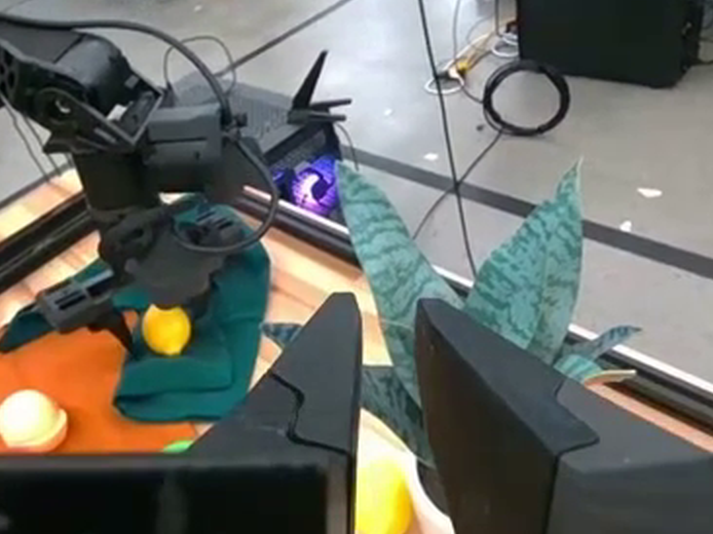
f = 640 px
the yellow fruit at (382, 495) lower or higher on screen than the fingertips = lower
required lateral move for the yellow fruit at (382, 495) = right
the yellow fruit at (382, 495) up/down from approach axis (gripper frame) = down by 250 mm
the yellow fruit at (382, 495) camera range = 400 mm
